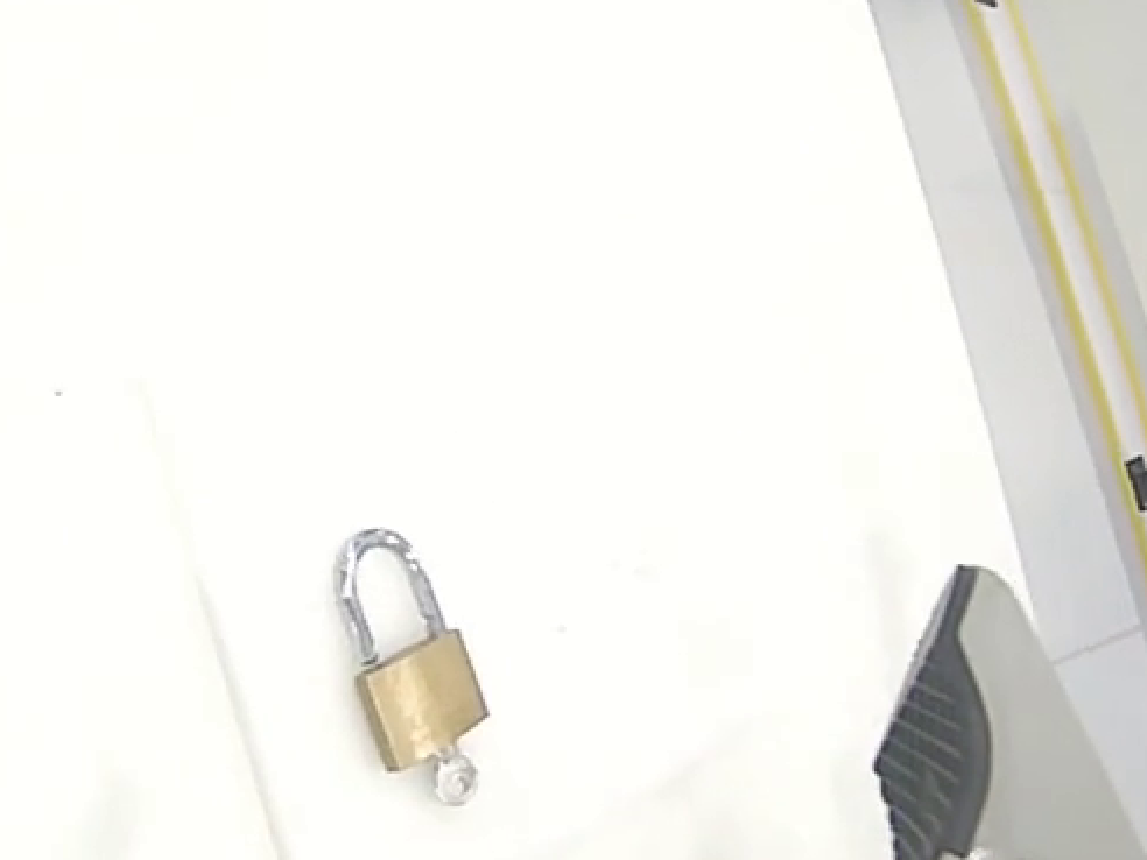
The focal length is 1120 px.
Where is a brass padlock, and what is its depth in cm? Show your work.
Location: (418, 693)
Opposite edges: (366, 530), (456, 802)
Apparent size = sqrt((456 - 366)^2 + (802 - 530)^2) = 287 px
Actual size: about 9.8 cm
Distance = focal length * actual size / apparent size = 1120 * 9.8 / 287 = 38.2 cm
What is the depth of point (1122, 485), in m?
2.90
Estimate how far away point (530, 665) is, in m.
0.42
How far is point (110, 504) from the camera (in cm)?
32.4
